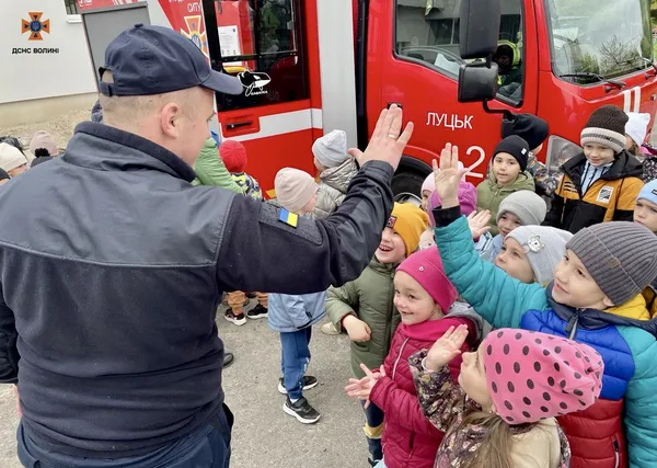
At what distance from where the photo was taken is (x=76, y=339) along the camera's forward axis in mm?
1175

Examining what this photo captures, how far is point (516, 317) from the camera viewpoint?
177cm

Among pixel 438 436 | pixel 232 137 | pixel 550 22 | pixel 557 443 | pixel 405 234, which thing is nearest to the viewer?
pixel 557 443

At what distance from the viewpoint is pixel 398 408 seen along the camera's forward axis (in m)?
1.82

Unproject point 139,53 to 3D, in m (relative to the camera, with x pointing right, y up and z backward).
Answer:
(-0.45, 0.43, -1.20)

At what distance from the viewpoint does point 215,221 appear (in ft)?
3.66

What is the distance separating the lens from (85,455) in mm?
1258

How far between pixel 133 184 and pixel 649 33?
4.69 meters

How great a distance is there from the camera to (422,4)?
4.18m

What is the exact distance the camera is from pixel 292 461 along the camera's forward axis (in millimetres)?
2758

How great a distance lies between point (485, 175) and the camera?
3.98 meters

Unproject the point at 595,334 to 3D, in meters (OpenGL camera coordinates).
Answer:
(0.81, -0.30, -1.51)

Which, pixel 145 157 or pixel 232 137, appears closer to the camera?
pixel 145 157

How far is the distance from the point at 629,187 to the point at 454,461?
7.43 ft

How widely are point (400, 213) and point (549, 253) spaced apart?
67 cm

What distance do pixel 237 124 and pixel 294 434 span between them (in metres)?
2.83

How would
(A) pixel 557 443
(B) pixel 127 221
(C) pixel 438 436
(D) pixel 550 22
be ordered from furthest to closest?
(D) pixel 550 22, (C) pixel 438 436, (A) pixel 557 443, (B) pixel 127 221

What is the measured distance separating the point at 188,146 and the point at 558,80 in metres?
3.23

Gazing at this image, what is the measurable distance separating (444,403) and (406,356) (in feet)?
1.02

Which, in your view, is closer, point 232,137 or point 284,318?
point 284,318

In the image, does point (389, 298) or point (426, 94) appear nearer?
point (389, 298)

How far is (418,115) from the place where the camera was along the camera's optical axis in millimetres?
4336

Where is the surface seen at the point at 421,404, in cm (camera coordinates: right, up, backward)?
(31, -57, -167)
